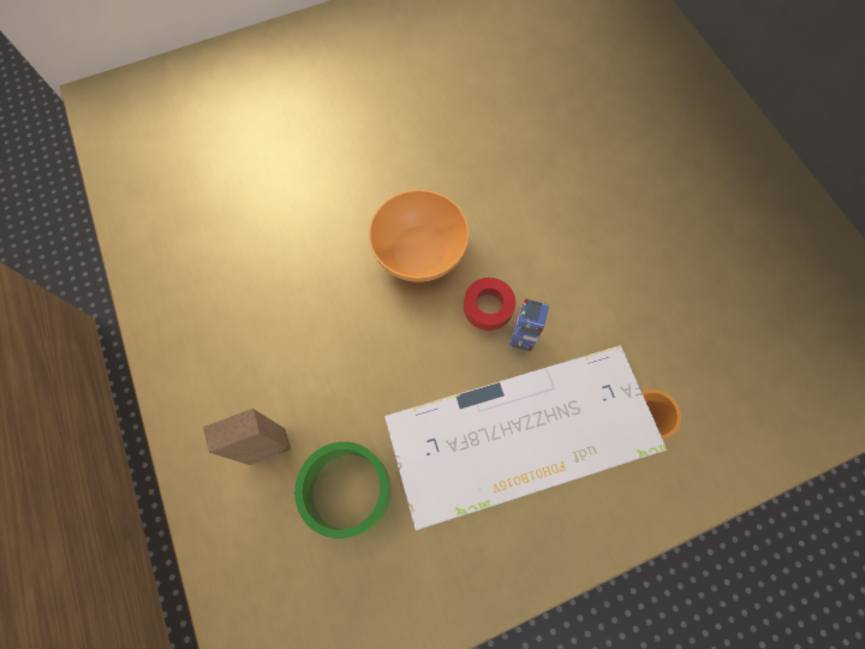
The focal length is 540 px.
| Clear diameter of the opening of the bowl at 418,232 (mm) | 113 |
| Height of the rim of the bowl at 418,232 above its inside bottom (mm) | 41 |
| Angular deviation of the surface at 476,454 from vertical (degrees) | 90 |
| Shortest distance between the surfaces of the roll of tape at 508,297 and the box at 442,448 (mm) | 88 |
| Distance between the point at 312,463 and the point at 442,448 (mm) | 154 |
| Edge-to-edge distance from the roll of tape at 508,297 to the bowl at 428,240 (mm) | 28 |
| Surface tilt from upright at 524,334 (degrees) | 0 |
